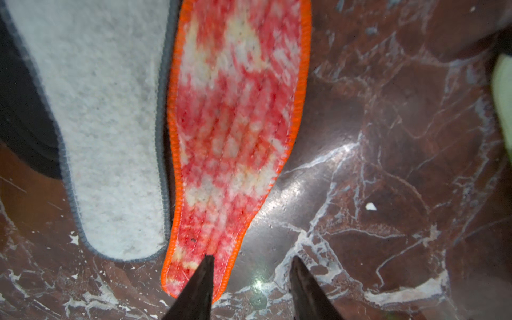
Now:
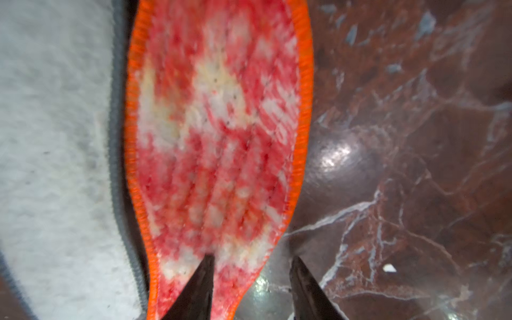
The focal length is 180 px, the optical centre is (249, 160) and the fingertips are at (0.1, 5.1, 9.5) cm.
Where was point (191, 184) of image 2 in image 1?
[216, 119]
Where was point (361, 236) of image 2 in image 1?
[347, 175]
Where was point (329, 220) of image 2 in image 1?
[321, 159]
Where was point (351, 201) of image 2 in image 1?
[340, 142]
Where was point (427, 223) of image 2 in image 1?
[400, 164]
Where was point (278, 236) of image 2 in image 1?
[281, 165]
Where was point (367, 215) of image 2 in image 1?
[352, 156]
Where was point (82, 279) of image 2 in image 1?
[124, 199]
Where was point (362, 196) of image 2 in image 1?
[348, 138]
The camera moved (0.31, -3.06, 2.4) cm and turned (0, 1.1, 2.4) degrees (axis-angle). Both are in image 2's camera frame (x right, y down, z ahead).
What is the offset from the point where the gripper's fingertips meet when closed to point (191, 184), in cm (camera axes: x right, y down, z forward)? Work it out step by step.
In image 1: (216, 119)
Lens distortion: small, but non-square pixels can throw off triangulation
Depth: about 7.7 cm
Right of the camera = (x - centre x) * depth / focal length = (191 - 249) * 7.7 / 180 = -2.5 cm
Down from the camera = (y - centre y) * depth / focal length = (184 - 160) * 7.7 / 180 = 1.0 cm
Offset = (right, down, depth) - fingertips = (-2.5, 1.0, 7.7) - (0.1, 5.1, 9.5) = (-2.6, -4.1, -1.8) cm
Between the fingers? no
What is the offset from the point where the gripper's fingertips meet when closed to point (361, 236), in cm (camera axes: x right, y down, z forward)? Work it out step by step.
In image 1: (347, 175)
Lens distortion: small
With the camera's turn undone = (347, 175) rotated by (0, -1.1, -2.4) degrees = (343, 171)
Shift in y = 171 - 236 = -65 px
Pixels from centre = 171 - 160 = 11 px
Depth = (focal length * move down - pixels from centre * move ahead) / shift = (180 * (-3.06) - 11 * 2.4) / (-65) = (-550.8 - 26.4) / (-65) = -577.2 / (-65) = 8.9 cm
Right of the camera: about 5.5 cm
Down from the camera: about 3.5 cm
Offset = (right, down, depth) - fingertips = (5.5, 3.5, 8.9) - (0.1, 5.1, 9.5) = (5.4, -1.6, -0.6) cm
Between the fingers? no
